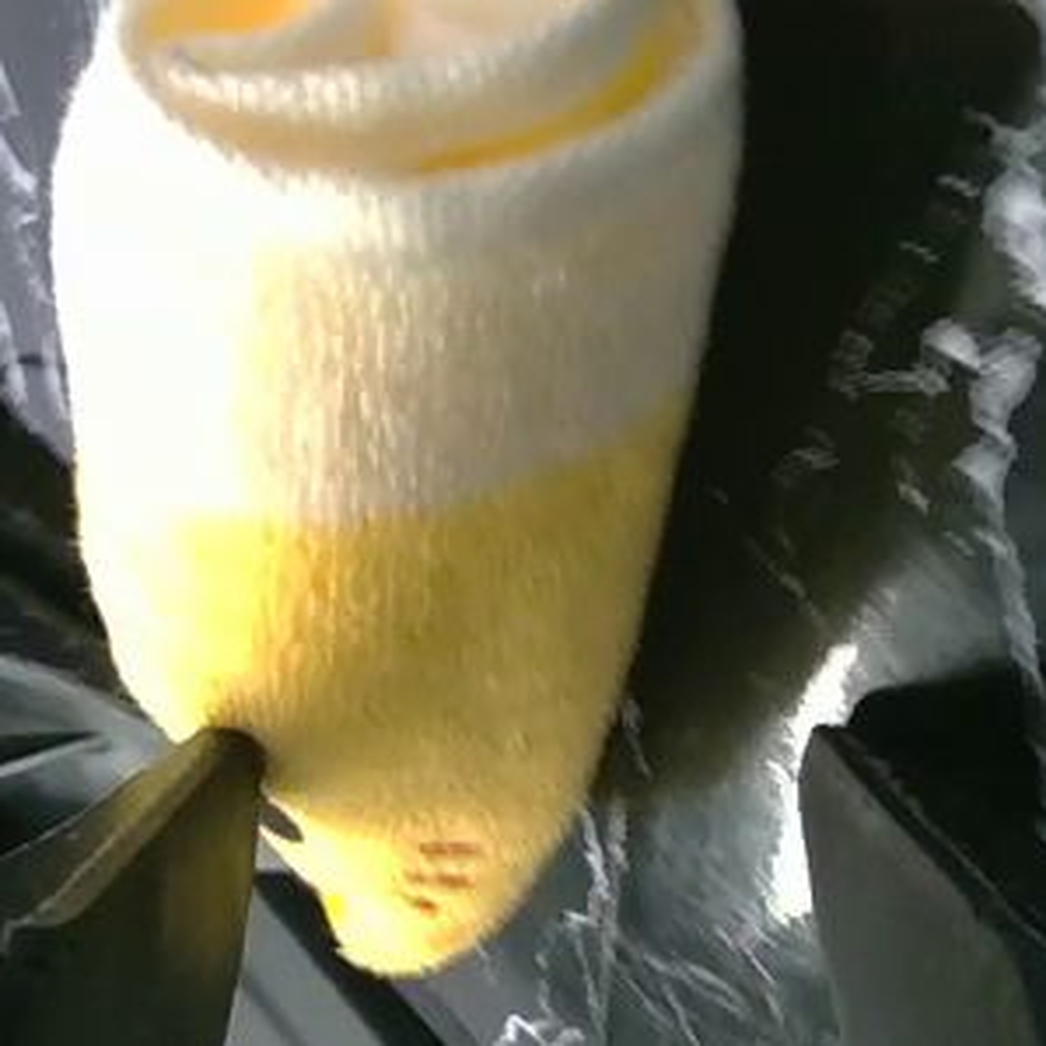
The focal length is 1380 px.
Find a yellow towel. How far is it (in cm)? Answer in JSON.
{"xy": [404, 148], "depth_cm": 10.1}
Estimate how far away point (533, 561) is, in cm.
12.7
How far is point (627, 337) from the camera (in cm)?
11.4
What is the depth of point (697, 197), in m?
0.110
